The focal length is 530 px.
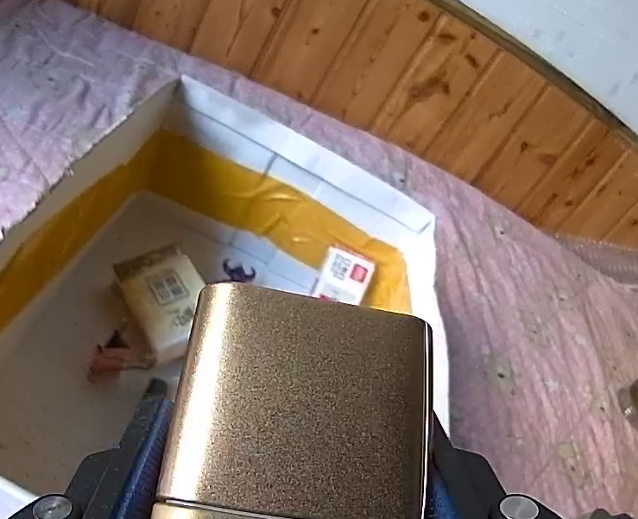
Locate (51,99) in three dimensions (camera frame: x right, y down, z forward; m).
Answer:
(-0.263, -0.160, 0.465)

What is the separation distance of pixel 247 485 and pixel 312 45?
66.3cm

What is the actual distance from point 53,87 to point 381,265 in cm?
37.2

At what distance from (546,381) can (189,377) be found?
540 millimetres

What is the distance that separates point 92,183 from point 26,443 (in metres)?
0.154

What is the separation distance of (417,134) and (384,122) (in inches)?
2.01

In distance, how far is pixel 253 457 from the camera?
0.287 ft

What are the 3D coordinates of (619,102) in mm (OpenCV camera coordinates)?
(452, -234, 683)

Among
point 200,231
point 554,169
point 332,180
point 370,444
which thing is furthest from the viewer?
point 554,169

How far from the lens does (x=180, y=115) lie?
376 mm

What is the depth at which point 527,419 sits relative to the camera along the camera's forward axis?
1.587 ft

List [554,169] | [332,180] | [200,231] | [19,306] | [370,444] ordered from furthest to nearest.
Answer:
[554,169] → [200,231] → [332,180] → [19,306] → [370,444]

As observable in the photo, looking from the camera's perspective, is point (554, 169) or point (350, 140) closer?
point (350, 140)

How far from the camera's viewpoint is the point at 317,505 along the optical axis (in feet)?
0.277

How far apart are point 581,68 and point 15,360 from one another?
751 millimetres

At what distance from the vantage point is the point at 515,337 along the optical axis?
22.61 inches

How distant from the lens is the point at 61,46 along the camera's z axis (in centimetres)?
54.1

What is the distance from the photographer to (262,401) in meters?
0.093

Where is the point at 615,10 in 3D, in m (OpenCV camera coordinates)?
(0.416, -0.341, 0.597)

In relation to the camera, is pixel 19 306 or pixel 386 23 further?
pixel 386 23

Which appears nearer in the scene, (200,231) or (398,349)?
(398,349)

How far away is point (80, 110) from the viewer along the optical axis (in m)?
0.476

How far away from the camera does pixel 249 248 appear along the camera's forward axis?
1.415 ft
